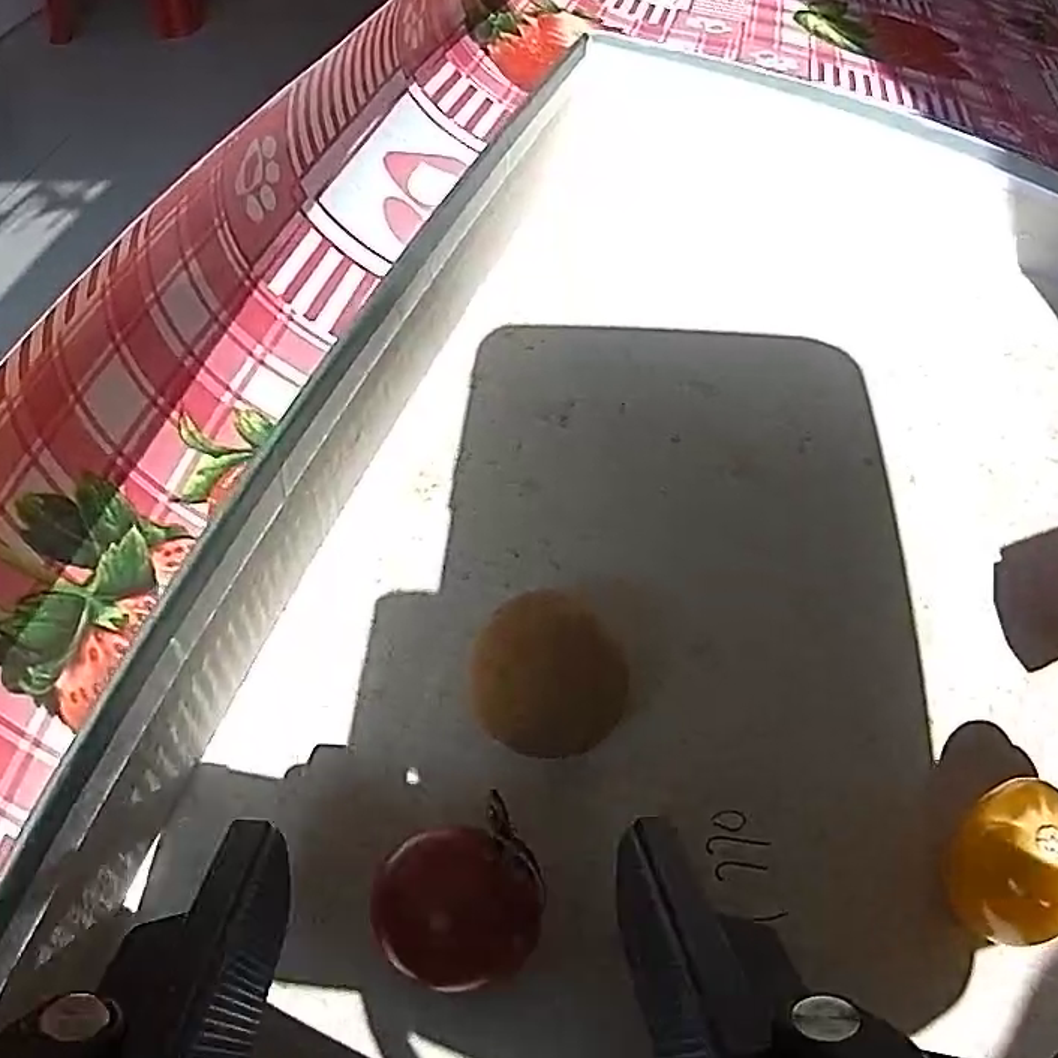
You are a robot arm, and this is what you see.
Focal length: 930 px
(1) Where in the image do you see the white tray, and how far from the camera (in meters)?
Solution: [744, 212], 0.229 m
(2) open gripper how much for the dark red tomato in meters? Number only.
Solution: 0.023
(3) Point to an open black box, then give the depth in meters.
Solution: not in view
